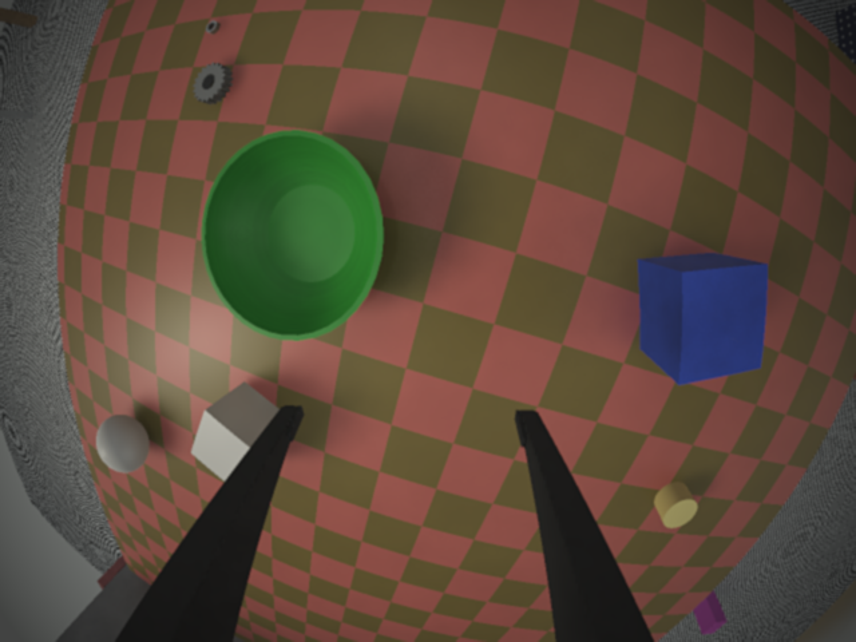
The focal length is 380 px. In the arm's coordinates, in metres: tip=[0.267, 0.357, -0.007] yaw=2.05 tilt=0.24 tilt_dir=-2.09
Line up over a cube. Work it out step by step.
Cube: at (232, 428)
Going straight down, the gripper lands at: (436, 343)
Gap right in the image: about -0.123 m
Gap up in the image: about -0.050 m
Image right, in the arm's axes = (cos(yaw), sin(yaw)) = (cos(2.05), sin(2.05)) = (-0.461, 0.887)
Image up, in the arm's axes = (-sin(yaw), cos(yaw)) = (-0.887, -0.461)
Move = gap right * image right + gap up * image up = -0.123 * (-0.461, 0.887) + (-0.050) * (-0.887, -0.461) = (0.101, -0.086) m
Goal = tip + move = (0.267, 0.357) + (0.101, -0.086) = (0.368, 0.271) m
Length of the move = sqrt(0.101^2 + (-0.086)^2) = 0.133 m
Lined up already (within 0.02 m)? 0.133 >= 0.02, so no
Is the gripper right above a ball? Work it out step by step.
Ball: at (122, 443)
Going straight down, the gripper lands at: (436, 343)
Gap right in the image: about -0.273 m
Gap up in the image: about -0.100 m
Image right, in the arm's axes = (cos(yaw), sin(yaw)) = (cos(2.05), sin(2.05)) = (-0.461, 0.887)
Image up, in the arm's axes = (-sin(yaw), cos(yaw)) = (-0.887, -0.461)
Move = gap right * image right + gap up * image up = -0.273 * (-0.461, 0.887) + (-0.100) * (-0.887, -0.461) = (0.215, -0.196) m
Goal = tip + move = (0.267, 0.357) + (0.215, -0.196) = (0.482, 0.161) m
Length of the move = sqrt(0.215^2 + (-0.196)^2) = 0.291 m
Lined up (within 0.02 m)? 0.291 >= 0.02, so no
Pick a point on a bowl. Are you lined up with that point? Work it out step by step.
Bowl: at (292, 234)
Going straight down, the gripper lands at: (436, 343)
Gap right in the image: about -0.087 m
Gap up in the image: about 0.064 m
Image right, in the arm's axes = (cos(yaw), sin(yaw)) = (cos(2.05), sin(2.05)) = (-0.461, 0.887)
Image up, in the arm's axes = (-sin(yaw), cos(yaw)) = (-0.887, -0.461)
Move = gap right * image right + gap up * image up = -0.087 * (-0.461, 0.887) + 0.064 * (-0.887, -0.461) = (-0.017, -0.107) m
Goal = tip + move = (0.267, 0.357) + (-0.017, -0.107) = (0.250, 0.250) m
Length of the move = sqrt((-0.017)^2 + (-0.107)^2) = 0.108 m
Lined up (within 0.02 m)? 0.108 >= 0.02, so no
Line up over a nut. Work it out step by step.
Nut: at (210, 27)
Going straight down, the gripper lands at: (436, 343)
Gap right in the image: about -0.166 m
Gap up in the image: about 0.227 m
Image right, in the arm's axes = (cos(yaw), sin(yaw)) = (cos(2.05), sin(2.05)) = (-0.461, 0.887)
Image up, in the arm's axes = (-sin(yaw), cos(yaw)) = (-0.887, -0.461)
Move = gap right * image right + gap up * image up = -0.166 * (-0.461, 0.887) + 0.227 * (-0.887, -0.461) = (-0.125, -0.252) m
Goal = tip + move = (0.267, 0.357) + (-0.125, -0.252) = (0.142, 0.105) m
Length of the move = sqrt((-0.125)^2 + (-0.252)^2) = 0.281 m
Lined up already (within 0.02 m)? 0.281 >= 0.02, so no
